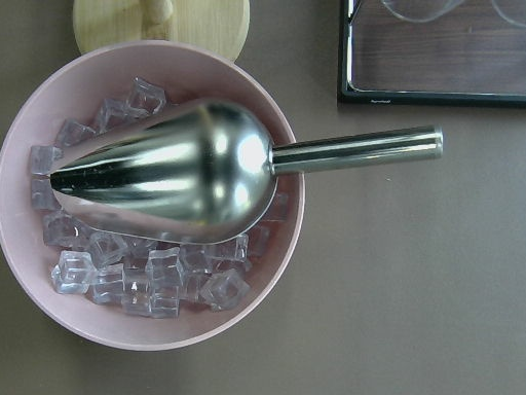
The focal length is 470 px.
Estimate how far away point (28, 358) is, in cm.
39.8
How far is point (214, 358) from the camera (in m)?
0.391
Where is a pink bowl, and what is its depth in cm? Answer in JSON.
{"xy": [190, 72], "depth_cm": 32.6}
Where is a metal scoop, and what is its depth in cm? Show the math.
Position in the image: (186, 175)
Edges: (225, 102), (265, 210)
Span in pixels = √((265 - 225)² + (210 - 102)²) = 115 px
Actual span ≈ 7.1 cm
Distance from the camera = focal length × actual span / span in pixels = 470 × 7.1 / 115 = 29.0 cm
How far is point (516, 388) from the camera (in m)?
0.379
